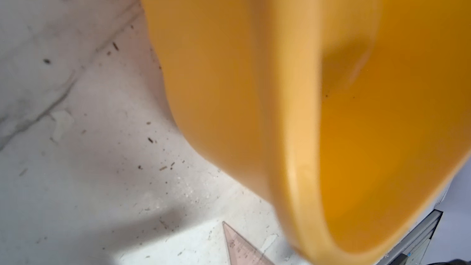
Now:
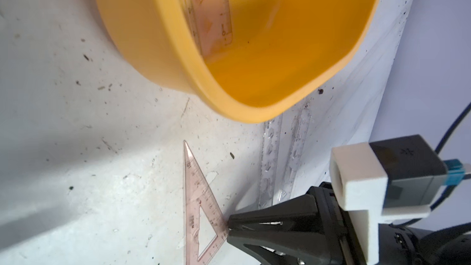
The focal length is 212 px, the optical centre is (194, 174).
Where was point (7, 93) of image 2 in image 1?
[70, 190]
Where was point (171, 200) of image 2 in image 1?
out of view
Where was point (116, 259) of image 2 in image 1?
out of view
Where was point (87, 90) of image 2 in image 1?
[148, 173]
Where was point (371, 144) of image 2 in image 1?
moved
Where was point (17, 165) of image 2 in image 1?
[74, 258]
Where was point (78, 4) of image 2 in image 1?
[146, 87]
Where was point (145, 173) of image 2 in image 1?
[200, 246]
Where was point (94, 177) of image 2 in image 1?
[148, 258]
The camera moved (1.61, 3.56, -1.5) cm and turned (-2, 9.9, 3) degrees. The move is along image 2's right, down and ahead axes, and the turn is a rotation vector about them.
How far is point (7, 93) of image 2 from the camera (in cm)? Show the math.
In image 1: (70, 190)
Lens distortion: small, but non-square pixels can throw off triangulation
Depth by eye ≈ 8.4 cm
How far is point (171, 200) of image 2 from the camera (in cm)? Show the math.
In image 1: out of view, so can't triangulate
Depth by eye ≈ 15.9 cm
